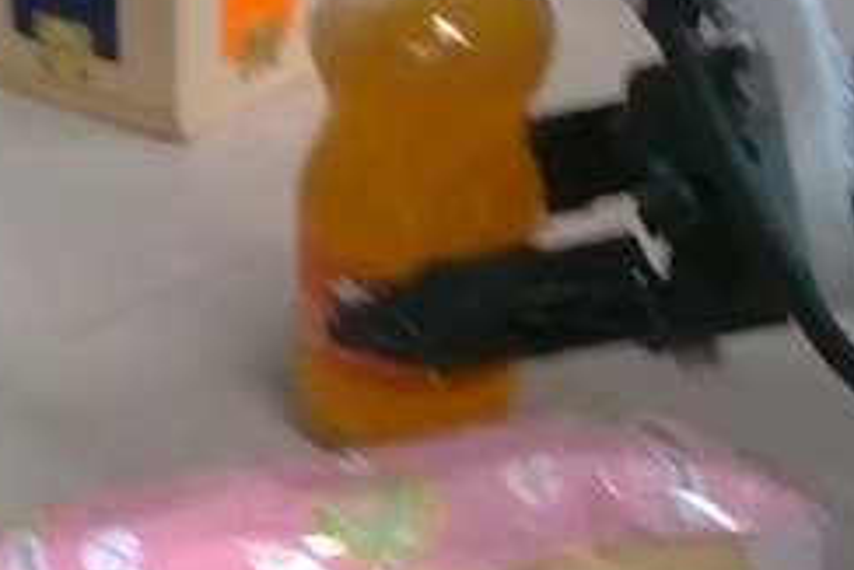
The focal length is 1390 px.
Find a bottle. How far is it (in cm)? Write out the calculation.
Pixel: (435, 33)
Opposite edges: (320, 133), (526, 146)
Size in the image = sqrt((526 - 320)**2 + (146 - 133)**2) = 206 px
Actual size ~ 4.4 cm
Depth = focal length * actual size / size in the image = 1390 * 4.4 / 206 = 29.7 cm
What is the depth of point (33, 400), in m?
0.366
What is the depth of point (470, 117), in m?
0.286
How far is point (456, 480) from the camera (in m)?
0.242
